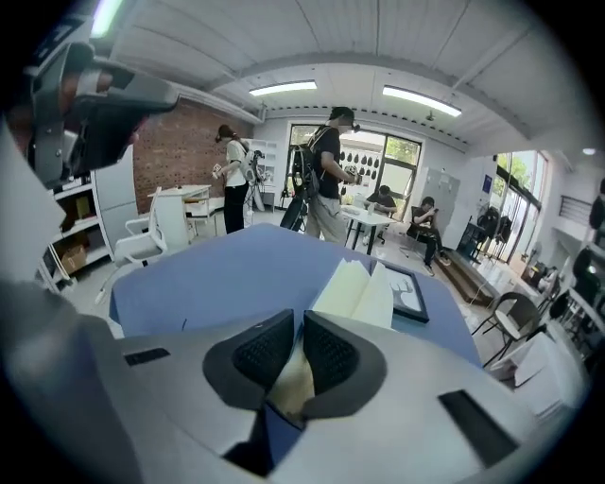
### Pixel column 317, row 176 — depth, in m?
Around 1.083m

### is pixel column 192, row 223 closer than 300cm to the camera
Yes

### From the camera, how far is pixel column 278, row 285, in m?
Around 0.316m

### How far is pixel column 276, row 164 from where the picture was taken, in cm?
Around 377.8cm

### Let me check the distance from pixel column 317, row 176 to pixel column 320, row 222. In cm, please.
Around 41.2cm

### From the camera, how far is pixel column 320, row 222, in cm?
Around 129.6cm

